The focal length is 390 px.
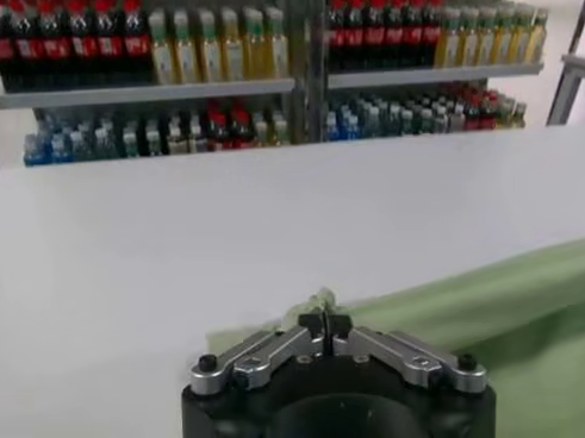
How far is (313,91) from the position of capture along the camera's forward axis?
124.0 centimetres

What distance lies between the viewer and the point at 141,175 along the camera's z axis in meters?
0.483

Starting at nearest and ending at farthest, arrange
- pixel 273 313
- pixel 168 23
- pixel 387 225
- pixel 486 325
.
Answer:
pixel 486 325, pixel 273 313, pixel 387 225, pixel 168 23

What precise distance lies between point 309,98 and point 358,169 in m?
0.820

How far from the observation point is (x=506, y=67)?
4.713ft

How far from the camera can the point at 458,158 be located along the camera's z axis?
52.4 cm

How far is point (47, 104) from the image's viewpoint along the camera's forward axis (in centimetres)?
116.9

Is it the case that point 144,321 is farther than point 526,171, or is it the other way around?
point 526,171

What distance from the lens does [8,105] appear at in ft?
3.785

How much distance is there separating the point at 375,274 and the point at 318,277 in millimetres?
48

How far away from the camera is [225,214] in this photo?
40.5 cm

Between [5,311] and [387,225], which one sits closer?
[5,311]

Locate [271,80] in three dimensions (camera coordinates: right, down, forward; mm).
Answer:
(-69, -447, 1277)

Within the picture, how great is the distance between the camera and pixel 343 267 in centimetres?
33.2

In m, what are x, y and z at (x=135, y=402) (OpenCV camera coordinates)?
(-0.092, 0.107, 0.227)

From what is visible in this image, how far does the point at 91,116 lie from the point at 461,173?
1.343 metres

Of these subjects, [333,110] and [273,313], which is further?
[333,110]

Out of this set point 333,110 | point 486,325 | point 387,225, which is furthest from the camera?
point 333,110

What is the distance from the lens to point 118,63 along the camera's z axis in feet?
3.897

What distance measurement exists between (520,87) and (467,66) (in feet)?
2.120

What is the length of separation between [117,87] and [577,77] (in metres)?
1.505

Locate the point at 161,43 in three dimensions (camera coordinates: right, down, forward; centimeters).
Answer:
(-39.0, -52.2, 118.1)

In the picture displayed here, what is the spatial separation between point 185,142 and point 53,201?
3.033 ft
